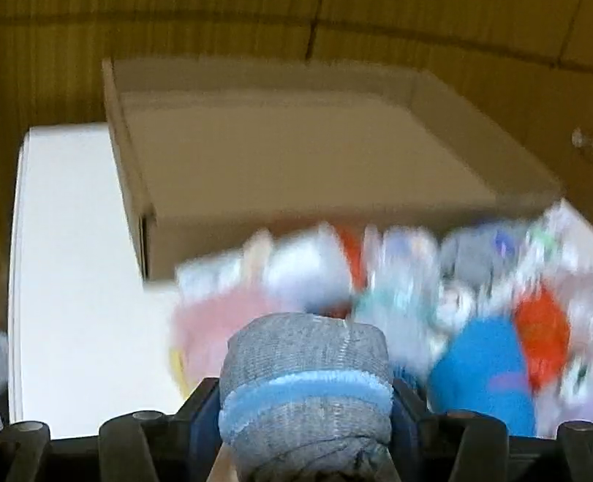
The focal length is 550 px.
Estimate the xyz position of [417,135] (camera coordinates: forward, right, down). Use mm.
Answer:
(453, 104, -91)

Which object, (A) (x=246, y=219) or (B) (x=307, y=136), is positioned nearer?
(A) (x=246, y=219)

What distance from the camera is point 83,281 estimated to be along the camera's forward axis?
10.13 inches

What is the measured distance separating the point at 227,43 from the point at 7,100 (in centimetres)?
17.7

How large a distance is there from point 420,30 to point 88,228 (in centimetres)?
34.1

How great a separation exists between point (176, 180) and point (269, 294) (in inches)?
5.91

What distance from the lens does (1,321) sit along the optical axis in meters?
0.488

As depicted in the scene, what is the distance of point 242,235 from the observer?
0.255 metres

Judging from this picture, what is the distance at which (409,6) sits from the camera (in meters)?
0.440

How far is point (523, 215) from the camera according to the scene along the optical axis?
13.08 inches

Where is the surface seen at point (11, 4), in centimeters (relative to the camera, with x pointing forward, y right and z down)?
(31.6, -20.1, -16.7)

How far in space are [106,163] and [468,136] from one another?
0.280m

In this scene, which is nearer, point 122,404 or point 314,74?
point 122,404

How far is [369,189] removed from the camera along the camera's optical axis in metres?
0.370

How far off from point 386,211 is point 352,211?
2.1 centimetres

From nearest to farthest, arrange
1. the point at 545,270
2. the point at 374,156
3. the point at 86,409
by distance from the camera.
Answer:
the point at 86,409 < the point at 545,270 < the point at 374,156

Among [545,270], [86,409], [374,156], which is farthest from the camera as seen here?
[374,156]

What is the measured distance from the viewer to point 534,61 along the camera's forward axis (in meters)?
0.537

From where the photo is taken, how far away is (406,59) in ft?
1.560

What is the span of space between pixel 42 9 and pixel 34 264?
0.637ft

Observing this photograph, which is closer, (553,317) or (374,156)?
(553,317)

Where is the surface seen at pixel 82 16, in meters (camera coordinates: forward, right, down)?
(0.346, -0.155, -0.163)

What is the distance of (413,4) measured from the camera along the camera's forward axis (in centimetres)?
44.0
